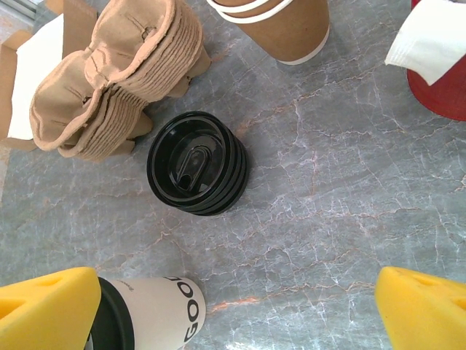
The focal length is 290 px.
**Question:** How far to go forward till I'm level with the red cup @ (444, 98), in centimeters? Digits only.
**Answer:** 12.0

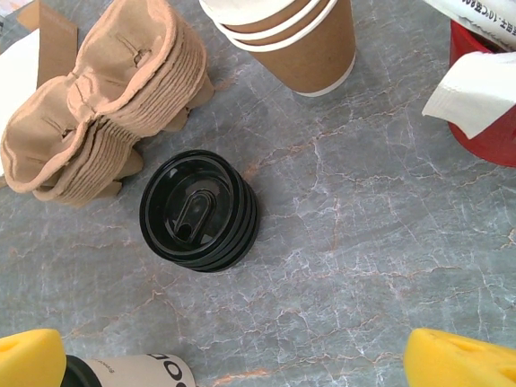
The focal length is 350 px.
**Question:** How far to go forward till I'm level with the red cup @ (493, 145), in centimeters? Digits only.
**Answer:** 12.8

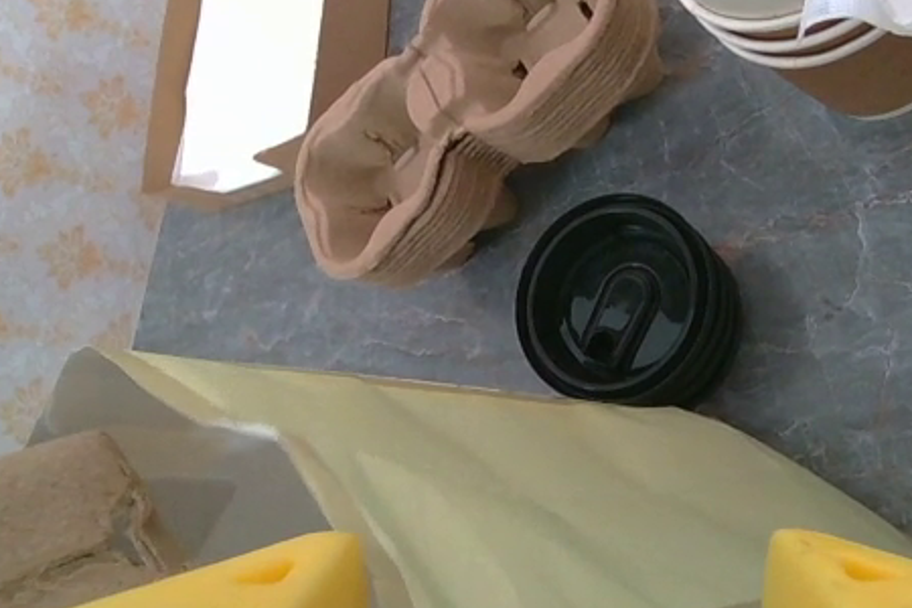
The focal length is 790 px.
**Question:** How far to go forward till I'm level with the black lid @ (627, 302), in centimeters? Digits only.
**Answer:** 23.4

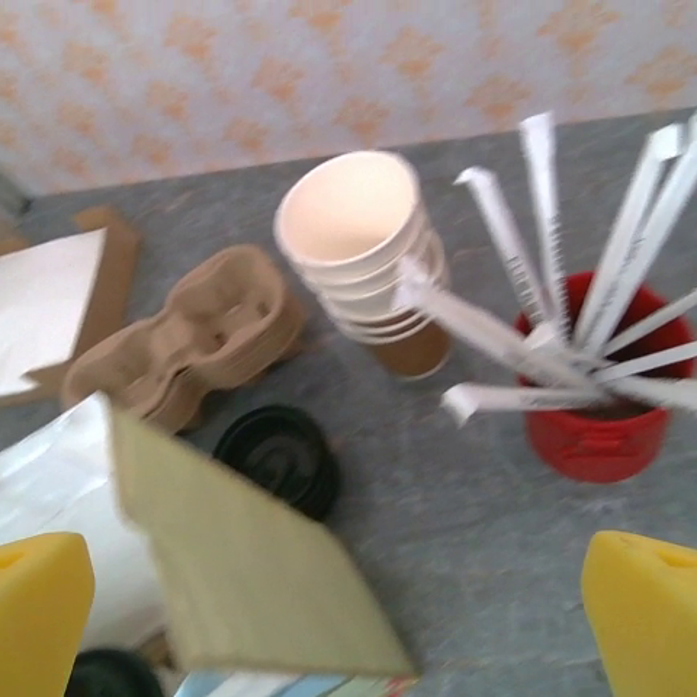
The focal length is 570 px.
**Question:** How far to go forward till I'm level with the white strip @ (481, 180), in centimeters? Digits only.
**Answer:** 24.8

